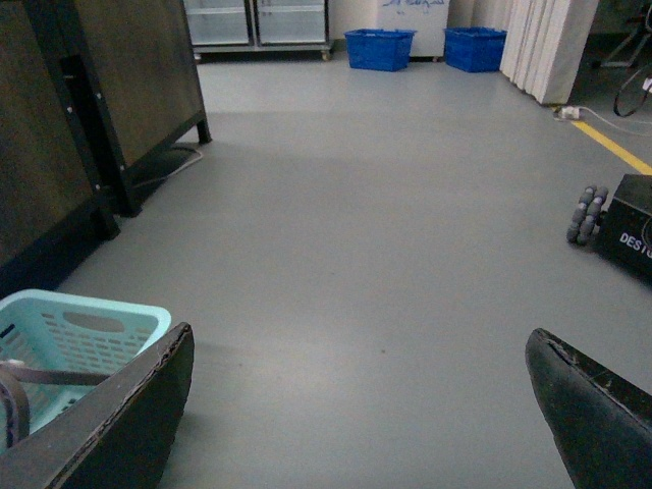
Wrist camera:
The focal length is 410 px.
Question: For this image, determine the depth of point [166, 381]. Answer in inches. A rough figure will do. Number only.
Answer: 3

Question: how far point [563, 404] from point [92, 446]
Answer in inches. A rough figure will do. Number only.
Answer: 4

Question: Depth reading at point [265, 382] in inches? A rough figure will do. Number only.
Answer: 28

